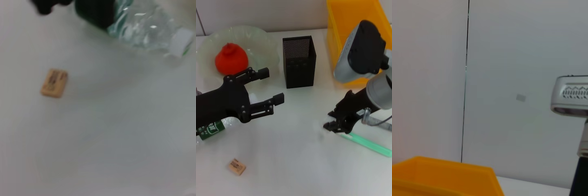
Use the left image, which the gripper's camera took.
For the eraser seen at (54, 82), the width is 0.024 meters.
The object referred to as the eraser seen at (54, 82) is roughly 0.035 meters long.
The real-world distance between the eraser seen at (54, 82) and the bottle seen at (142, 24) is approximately 0.125 meters.
